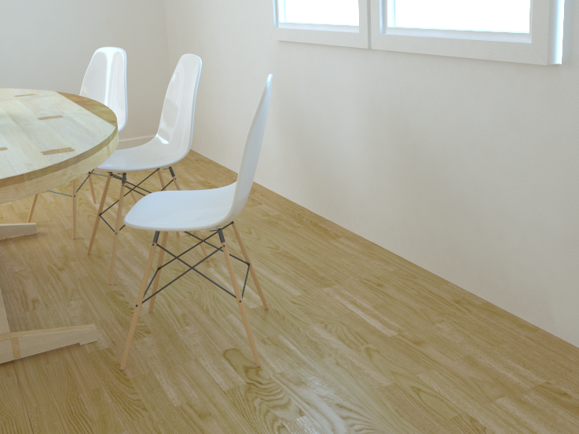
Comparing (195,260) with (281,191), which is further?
(281,191)

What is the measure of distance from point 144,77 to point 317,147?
229cm

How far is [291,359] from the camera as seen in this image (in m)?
2.30

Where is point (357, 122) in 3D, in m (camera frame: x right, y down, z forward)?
(0.31, -0.43, 3.15)

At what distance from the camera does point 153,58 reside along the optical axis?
5.28m

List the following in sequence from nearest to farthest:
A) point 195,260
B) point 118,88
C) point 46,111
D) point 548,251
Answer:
1. point 548,251
2. point 46,111
3. point 195,260
4. point 118,88

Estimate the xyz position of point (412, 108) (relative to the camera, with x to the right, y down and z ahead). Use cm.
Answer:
(50, -44, 278)

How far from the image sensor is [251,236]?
339 cm

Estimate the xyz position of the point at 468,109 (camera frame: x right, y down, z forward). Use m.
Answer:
(0.65, -0.39, 2.49)

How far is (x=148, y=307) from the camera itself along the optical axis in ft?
8.88

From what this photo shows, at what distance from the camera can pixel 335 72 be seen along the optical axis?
10.6ft

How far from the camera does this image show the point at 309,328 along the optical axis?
249cm

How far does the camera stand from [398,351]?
231 cm

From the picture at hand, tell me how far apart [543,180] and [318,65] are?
56.6 inches

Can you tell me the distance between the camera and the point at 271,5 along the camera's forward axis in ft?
11.7

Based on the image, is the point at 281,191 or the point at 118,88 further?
the point at 281,191

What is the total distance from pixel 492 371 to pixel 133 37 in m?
3.94

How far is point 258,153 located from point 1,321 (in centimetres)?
102

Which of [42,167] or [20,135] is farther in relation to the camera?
[20,135]

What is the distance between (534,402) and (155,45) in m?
4.11

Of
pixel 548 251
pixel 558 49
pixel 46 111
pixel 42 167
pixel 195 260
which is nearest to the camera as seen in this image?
pixel 42 167

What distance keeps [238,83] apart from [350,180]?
51.2 inches

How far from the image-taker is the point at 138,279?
297 centimetres
